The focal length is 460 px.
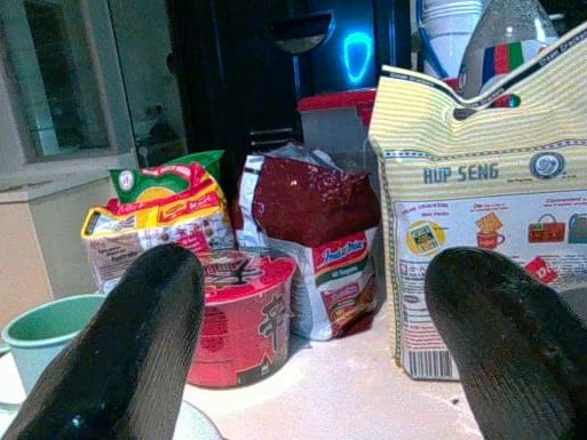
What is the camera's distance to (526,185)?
0.278m

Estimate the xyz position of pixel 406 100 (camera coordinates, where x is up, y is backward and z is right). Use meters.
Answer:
(0.085, -0.326, 0.079)

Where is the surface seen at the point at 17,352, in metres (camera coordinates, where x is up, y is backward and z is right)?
(-0.094, -0.313, -0.195)

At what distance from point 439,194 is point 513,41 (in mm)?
143

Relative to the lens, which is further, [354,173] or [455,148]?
[354,173]

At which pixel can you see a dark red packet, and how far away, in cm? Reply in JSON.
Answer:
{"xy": [311, 210], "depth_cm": 40.0}

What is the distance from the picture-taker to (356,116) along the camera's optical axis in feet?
1.460

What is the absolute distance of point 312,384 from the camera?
1.178ft

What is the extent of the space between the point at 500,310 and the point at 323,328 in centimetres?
35.4

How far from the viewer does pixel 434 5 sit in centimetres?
51.0

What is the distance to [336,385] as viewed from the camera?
0.354 m

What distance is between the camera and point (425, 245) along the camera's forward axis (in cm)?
30.8

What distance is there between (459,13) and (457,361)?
502mm

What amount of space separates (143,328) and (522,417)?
0.059 meters

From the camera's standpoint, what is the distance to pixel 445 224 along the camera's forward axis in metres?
0.300

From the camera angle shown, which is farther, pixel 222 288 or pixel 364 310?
pixel 364 310

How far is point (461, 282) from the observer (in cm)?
8.9

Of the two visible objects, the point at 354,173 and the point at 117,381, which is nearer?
the point at 117,381
